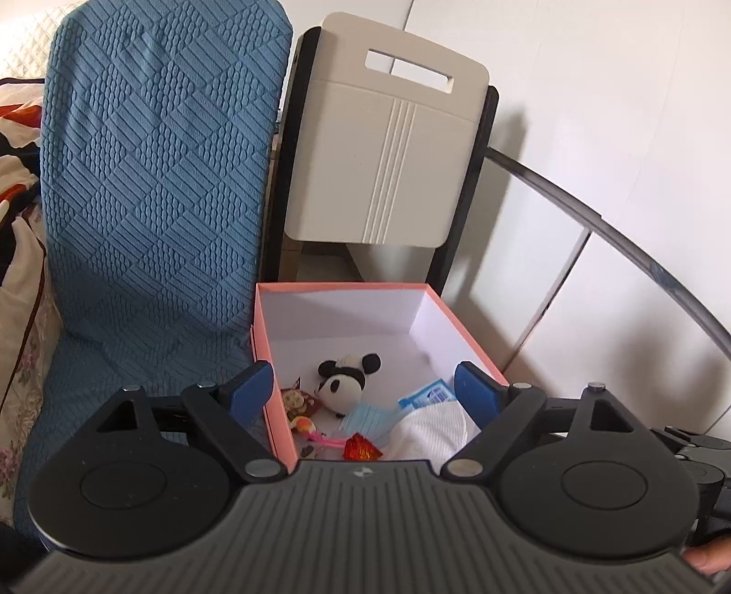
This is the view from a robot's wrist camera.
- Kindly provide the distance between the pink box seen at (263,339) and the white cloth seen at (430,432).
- 9.4 inches
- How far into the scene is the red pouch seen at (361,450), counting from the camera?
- 15.1 inches
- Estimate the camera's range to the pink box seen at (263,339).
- 16.0 inches
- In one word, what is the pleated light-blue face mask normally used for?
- Protection
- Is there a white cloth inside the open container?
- Yes, there is.
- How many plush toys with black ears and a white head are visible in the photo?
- One
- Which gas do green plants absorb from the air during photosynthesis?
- Green plants absorb carbon dioxide during photosynthesis.
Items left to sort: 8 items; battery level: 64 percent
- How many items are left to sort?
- 8 items
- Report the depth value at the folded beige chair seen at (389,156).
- 19.2 inches
